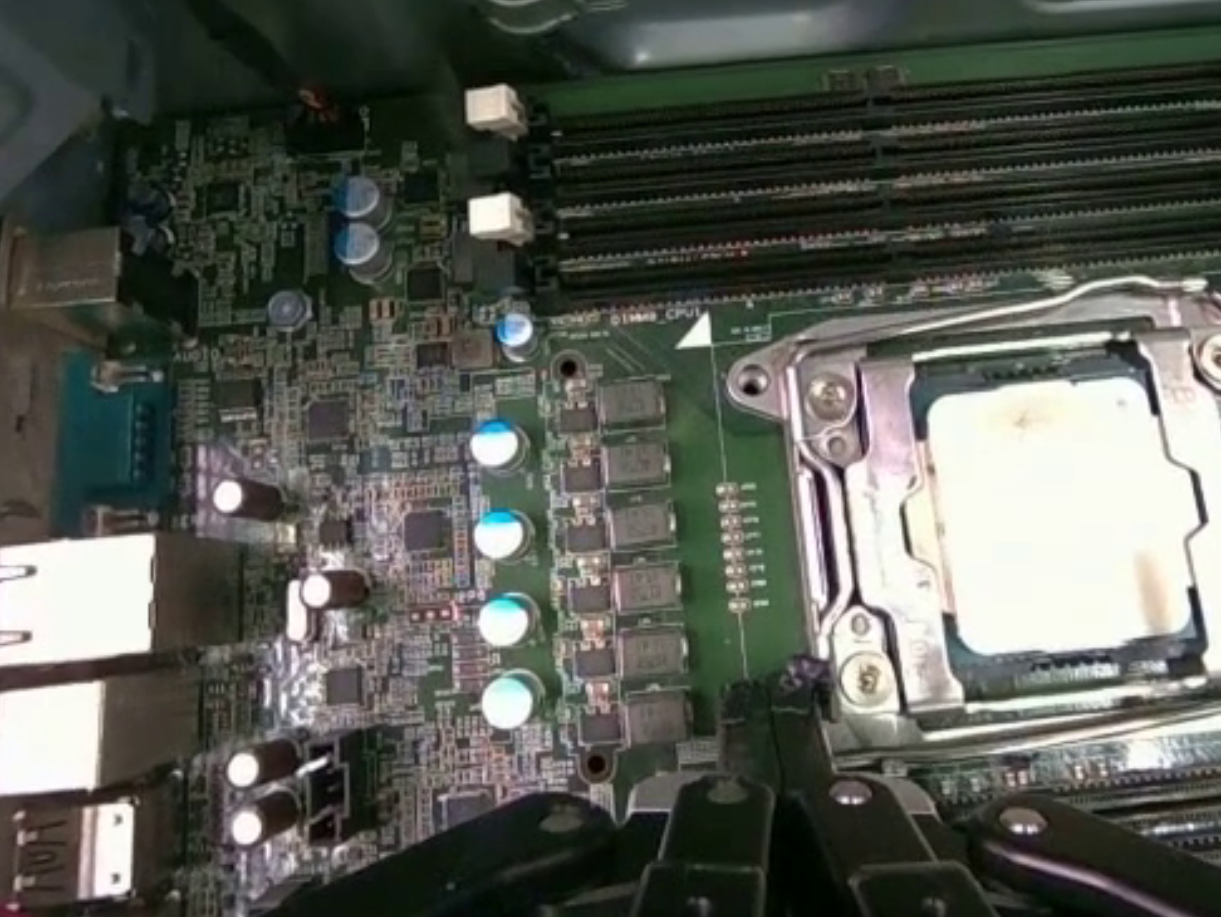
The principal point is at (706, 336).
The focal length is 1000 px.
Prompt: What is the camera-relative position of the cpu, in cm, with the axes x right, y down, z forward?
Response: (5.9, 3.1, 16.5)

